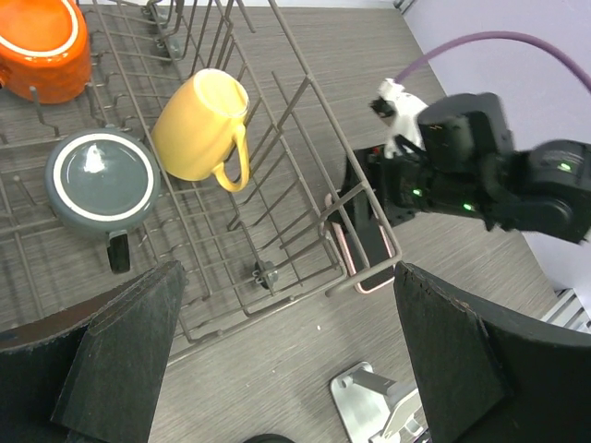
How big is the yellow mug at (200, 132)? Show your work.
Real span ≈ 11.3 cm
Opposite edges: (200, 71), (200, 179)
Span in pixels = 179 − 71 = 108 px
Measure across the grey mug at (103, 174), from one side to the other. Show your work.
Real span ≈ 8.9 cm
Opposite edges: (80, 234), (120, 132)
Span in pixels = √((120 − 80)² + (234 − 132)²) = 110 px
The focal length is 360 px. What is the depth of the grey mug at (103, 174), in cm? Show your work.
Distance = focal length × real span ÷ span in pixels = 360 × 8.9 ÷ 110 = 29.1 cm
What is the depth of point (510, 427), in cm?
7.3
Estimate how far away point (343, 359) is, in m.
0.467
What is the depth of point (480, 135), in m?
0.306
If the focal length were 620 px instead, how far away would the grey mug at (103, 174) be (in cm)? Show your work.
Distance = focal length × real span ÷ span in pixels = 620 × 8.9 ÷ 110 = 50.2 cm
